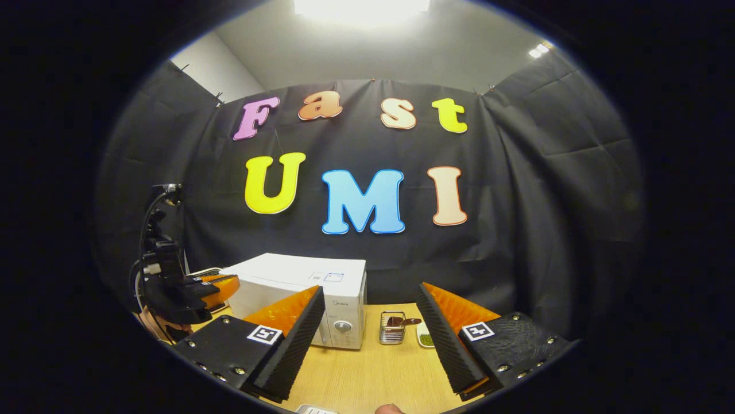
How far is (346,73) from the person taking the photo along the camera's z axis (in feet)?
4.89

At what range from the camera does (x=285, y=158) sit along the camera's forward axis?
76.7 cm

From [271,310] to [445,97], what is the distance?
4.122 feet

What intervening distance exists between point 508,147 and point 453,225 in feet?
1.88

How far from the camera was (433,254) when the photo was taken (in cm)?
74.7

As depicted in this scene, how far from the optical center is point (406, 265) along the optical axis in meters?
0.74

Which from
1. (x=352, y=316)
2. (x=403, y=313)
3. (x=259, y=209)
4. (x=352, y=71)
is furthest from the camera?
(x=352, y=71)

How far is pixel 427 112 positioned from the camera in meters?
0.83

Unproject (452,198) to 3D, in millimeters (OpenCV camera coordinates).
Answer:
(380, -65, 775)

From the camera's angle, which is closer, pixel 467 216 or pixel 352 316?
pixel 352 316

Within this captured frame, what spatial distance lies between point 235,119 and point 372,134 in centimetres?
89.7

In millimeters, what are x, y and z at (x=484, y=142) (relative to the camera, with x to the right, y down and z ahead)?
(625, -422, 792)

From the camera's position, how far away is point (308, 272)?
0.49 m

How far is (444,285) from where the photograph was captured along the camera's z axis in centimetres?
72.1

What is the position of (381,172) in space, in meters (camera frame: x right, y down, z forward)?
(0.052, -0.188, 0.784)

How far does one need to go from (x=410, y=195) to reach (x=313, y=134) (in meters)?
0.57

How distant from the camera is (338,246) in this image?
2.449ft

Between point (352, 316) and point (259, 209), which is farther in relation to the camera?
point (259, 209)

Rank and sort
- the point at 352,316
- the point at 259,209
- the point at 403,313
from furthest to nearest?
1. the point at 259,209
2. the point at 403,313
3. the point at 352,316

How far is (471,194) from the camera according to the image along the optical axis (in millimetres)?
775

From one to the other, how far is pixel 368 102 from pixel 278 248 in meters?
0.94

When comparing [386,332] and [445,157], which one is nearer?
[386,332]

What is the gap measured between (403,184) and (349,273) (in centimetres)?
48.4
